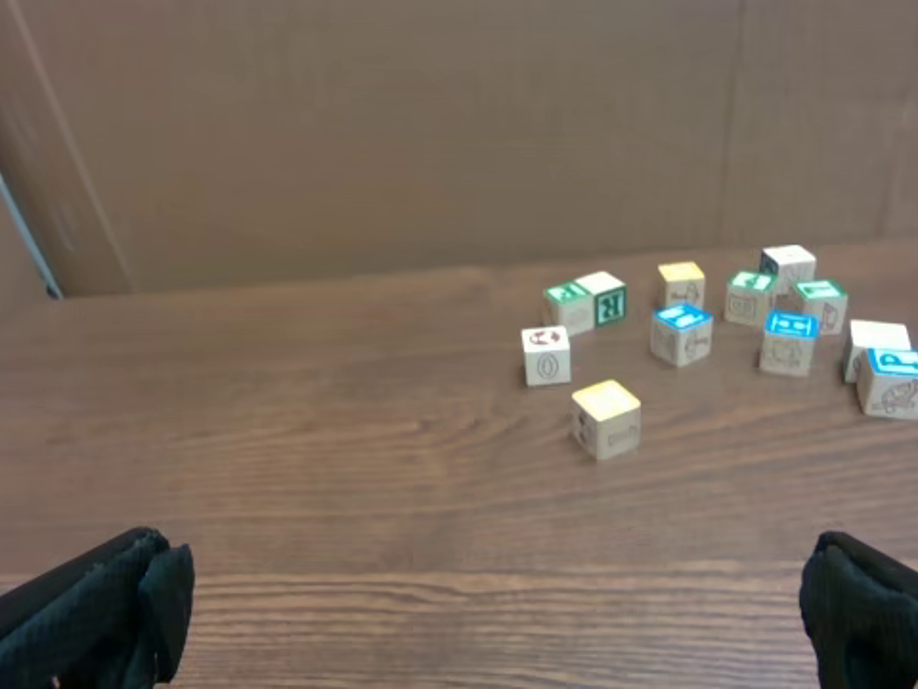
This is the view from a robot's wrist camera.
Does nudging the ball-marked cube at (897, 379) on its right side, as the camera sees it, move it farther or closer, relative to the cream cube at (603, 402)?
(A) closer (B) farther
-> A
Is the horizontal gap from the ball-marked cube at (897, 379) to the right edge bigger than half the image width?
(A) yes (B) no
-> B
